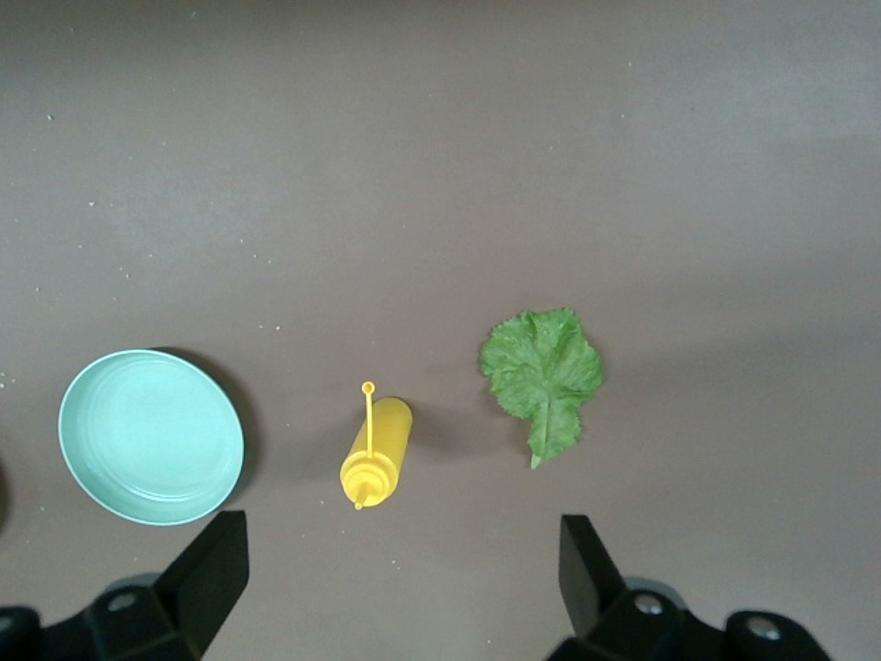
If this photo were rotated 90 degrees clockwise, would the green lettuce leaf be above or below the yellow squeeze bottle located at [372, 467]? below
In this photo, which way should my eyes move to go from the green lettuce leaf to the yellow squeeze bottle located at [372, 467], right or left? left
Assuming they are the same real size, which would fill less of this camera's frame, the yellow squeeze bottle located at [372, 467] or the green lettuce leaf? the green lettuce leaf
